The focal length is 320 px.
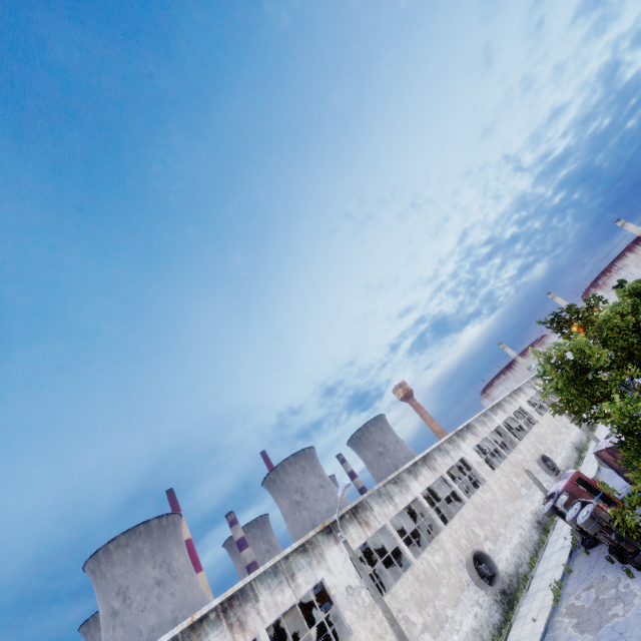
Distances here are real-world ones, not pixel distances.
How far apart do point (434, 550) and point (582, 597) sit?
764 cm

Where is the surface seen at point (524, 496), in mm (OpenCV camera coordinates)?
(18283, 15768, 28750)

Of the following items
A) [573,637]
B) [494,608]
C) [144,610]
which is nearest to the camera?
[573,637]

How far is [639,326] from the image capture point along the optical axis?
691 inches

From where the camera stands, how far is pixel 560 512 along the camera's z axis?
20.7m

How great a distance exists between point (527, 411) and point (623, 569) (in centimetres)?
2829

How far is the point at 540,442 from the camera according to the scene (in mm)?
36938

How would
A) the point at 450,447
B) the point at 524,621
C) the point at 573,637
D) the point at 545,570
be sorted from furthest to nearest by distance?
the point at 450,447
the point at 545,570
the point at 524,621
the point at 573,637

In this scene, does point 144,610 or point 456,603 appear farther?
point 144,610

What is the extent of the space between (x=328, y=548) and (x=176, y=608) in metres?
86.5

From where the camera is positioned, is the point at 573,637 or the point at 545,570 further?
the point at 545,570

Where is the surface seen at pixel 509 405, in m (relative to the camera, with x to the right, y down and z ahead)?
(23.99, 10.75, 40.72)

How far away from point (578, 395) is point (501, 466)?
27654 millimetres

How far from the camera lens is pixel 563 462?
117ft

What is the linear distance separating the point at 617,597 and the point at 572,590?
141 inches

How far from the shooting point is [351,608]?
16656 millimetres

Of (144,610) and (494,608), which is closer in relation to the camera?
(494,608)

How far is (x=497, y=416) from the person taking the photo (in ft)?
123

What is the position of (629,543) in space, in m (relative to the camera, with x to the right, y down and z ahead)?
(14.58, 10.52, 15.12)

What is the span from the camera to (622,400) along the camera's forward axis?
27.9 ft

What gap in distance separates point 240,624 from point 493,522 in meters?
20.2

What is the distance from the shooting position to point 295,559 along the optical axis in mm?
17359

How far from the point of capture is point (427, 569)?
19.9m
